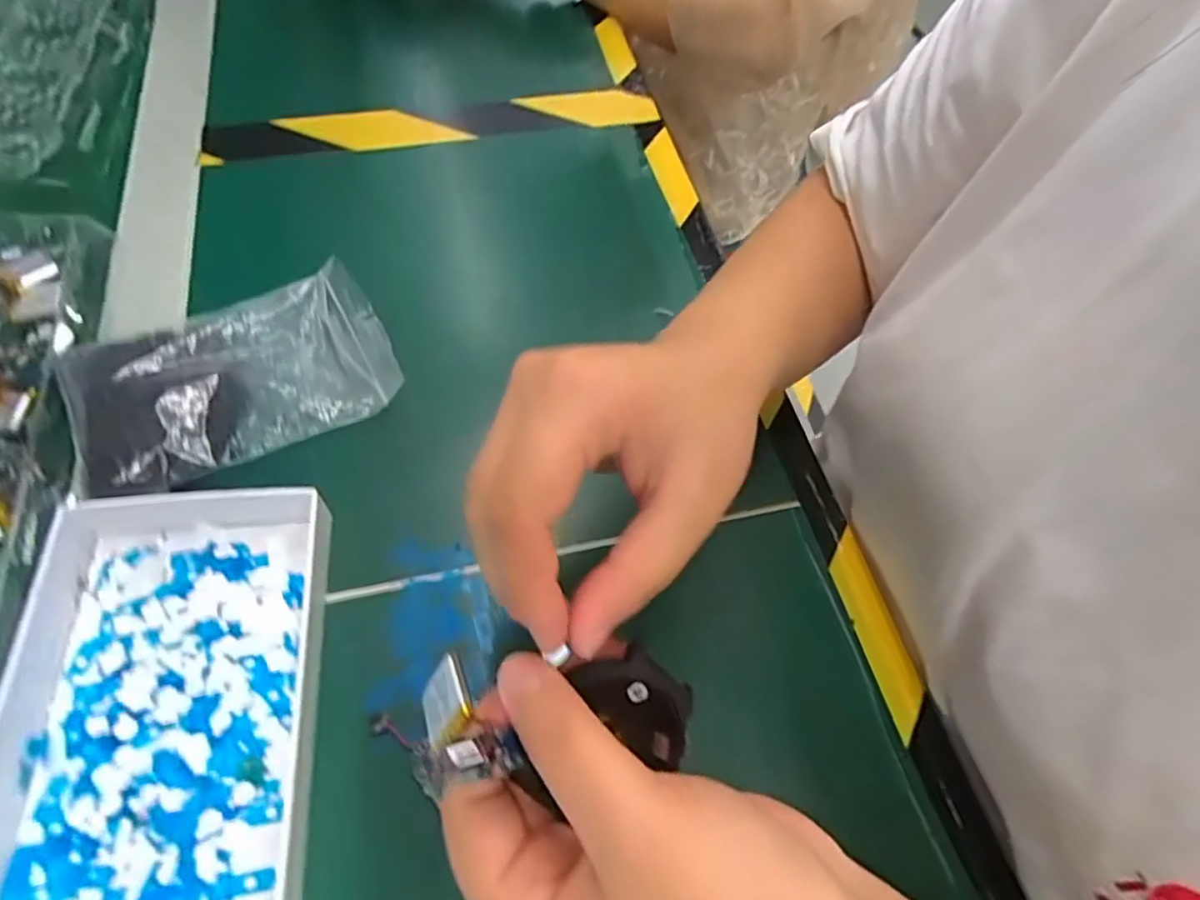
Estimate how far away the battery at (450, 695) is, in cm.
19.6
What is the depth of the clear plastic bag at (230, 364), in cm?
31.3
